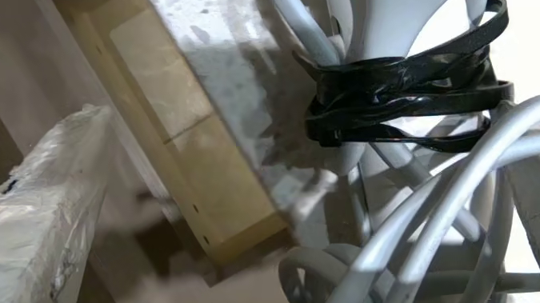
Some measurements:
Operator: Give an estimate of the distance between the surface at (10, 134) and the surface at (161, 288).
Robot: 29.4 cm.
Operator: Is the surface at (161, 288) nearer the camera than the surface at (274, 81), or is it the reverse?
Robot: The surface at (274, 81).
Operator: Identify the one closer to the camera: the surface at (318, 163) or the surface at (10, 134).
Robot: The surface at (318, 163).
